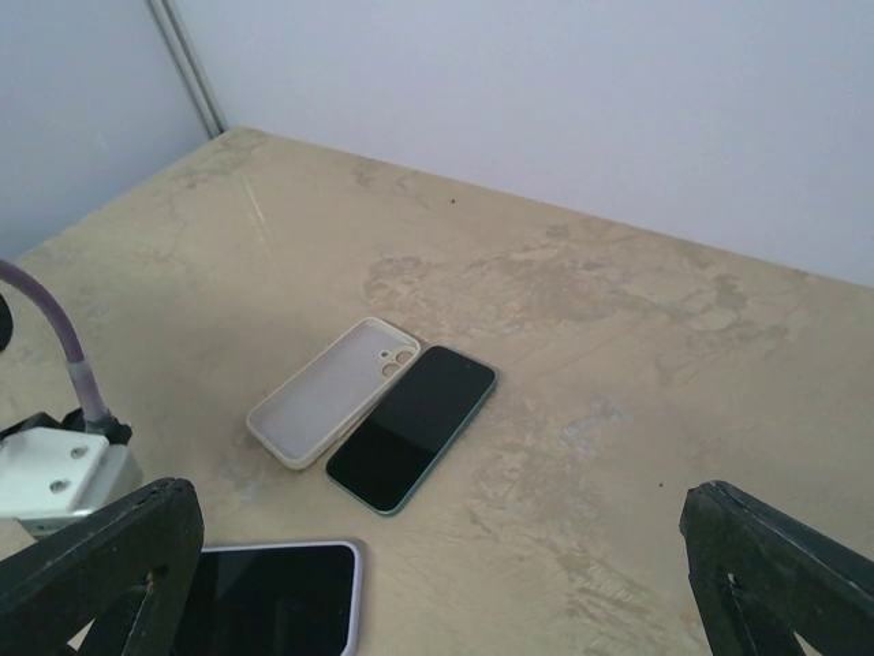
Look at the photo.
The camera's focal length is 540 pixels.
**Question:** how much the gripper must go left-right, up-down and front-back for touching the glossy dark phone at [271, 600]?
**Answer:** 109 millimeters left, 235 millimeters down, 154 millimeters forward.

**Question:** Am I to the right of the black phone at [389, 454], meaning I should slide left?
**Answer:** Yep.

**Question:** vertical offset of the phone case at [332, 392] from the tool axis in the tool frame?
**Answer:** 183 millimeters down.

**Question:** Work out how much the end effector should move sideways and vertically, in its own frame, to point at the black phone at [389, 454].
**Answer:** 40 millimeters left, 194 millimeters down.

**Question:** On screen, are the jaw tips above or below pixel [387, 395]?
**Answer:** Below.

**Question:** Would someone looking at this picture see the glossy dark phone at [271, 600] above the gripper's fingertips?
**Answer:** Nope.

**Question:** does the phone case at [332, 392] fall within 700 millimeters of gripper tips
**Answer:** Yep.

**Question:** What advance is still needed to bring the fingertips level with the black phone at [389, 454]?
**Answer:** Roughly 250 millimeters.

